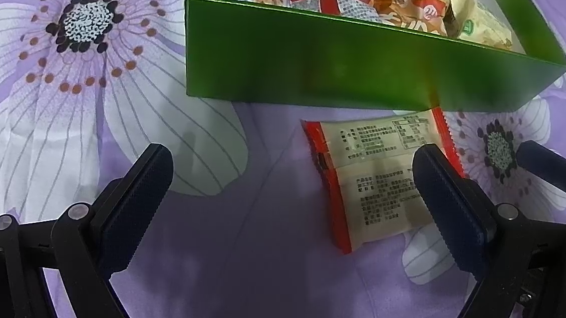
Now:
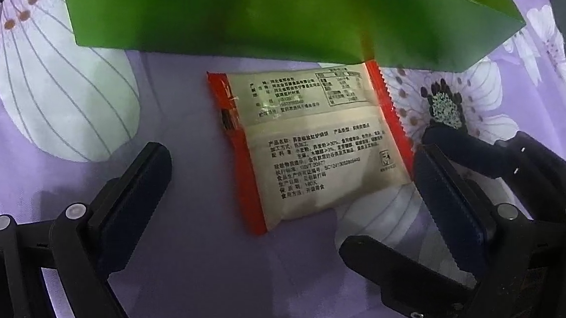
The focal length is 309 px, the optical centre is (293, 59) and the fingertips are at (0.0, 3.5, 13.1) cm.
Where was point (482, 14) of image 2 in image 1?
[531, 65]
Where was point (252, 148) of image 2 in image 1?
[343, 185]
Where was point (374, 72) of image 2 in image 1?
[439, 118]
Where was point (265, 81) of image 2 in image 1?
[352, 129]
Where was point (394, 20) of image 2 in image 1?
[457, 75]
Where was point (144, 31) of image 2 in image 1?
[248, 86]
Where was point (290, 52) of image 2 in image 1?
[369, 101]
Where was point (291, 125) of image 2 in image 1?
[374, 166]
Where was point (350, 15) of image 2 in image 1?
[419, 72]
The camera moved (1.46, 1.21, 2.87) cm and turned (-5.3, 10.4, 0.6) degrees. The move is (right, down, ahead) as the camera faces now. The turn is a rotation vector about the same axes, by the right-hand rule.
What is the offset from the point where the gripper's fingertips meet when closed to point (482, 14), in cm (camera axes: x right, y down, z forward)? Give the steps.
In image 1: (531, 65)
Lens distortion: too large to triangulate
Depth ~ 15.2 cm
Right of the camera ~ 10.8 cm
Down from the camera ~ -2.6 cm
Offset = (right, down, depth) - fingertips = (10.8, -2.6, 15.2) - (0.0, 3.5, 13.1) = (10.8, -6.1, 2.1) cm
If I closed now, would that point be between the fingertips? no
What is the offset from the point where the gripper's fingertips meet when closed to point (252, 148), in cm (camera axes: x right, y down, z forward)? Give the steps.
In image 1: (343, 185)
Lens distortion: too large to triangulate
Depth ~ 11.7 cm
Right of the camera = (x - centre x) * depth / focal length = (252 - 293) * 11.7 / 309 = -1.6 cm
Down from the camera = (y - centre y) * depth / focal length = (148 - 59) * 11.7 / 309 = 3.4 cm
Offset = (right, down, depth) - fingertips = (-1.6, 3.4, 11.7) - (0.0, 3.5, 13.1) = (-1.6, -0.1, -1.4) cm
If I closed now, would that point be between the fingertips? yes
